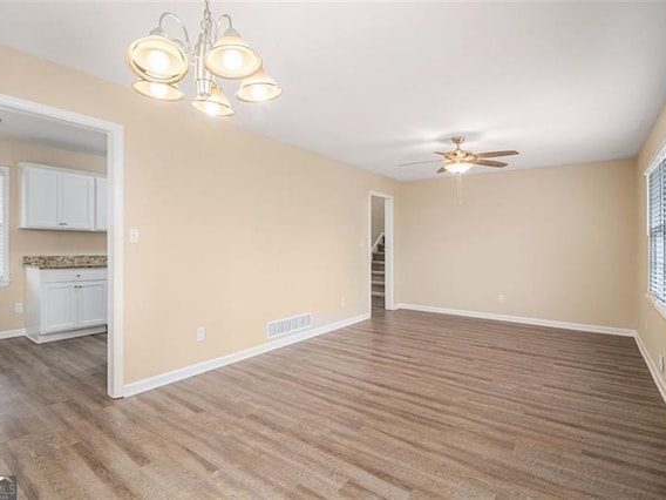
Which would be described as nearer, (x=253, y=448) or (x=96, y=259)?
(x=253, y=448)

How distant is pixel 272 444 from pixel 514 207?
5.24 m

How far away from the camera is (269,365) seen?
3662mm

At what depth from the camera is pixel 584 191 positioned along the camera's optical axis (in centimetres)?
535

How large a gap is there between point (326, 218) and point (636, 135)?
361cm

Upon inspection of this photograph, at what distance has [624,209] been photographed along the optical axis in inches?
201

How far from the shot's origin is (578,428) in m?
2.48

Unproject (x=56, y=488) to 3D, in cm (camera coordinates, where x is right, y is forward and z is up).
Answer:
(-139, 176, -120)

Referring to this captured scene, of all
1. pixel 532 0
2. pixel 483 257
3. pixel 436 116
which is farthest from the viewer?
pixel 483 257

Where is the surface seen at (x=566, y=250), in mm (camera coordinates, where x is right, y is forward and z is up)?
(3442, 5479, -9)

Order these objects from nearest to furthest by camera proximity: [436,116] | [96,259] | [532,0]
[532,0] < [436,116] < [96,259]

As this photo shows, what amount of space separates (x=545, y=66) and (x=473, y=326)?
3902 millimetres

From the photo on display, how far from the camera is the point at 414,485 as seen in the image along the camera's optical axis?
1.87 m

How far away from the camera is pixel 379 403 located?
2.83 metres

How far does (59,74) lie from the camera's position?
97.7 inches

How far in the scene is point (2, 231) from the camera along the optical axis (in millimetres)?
4496

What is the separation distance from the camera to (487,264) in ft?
20.2

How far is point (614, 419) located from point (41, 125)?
233 inches

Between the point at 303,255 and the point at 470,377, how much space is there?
2.40m

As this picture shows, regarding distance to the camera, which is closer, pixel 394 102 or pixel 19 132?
pixel 394 102

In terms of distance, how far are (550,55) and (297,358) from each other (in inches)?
132

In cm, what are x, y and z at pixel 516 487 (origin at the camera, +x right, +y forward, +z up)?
(93, 187, -121)
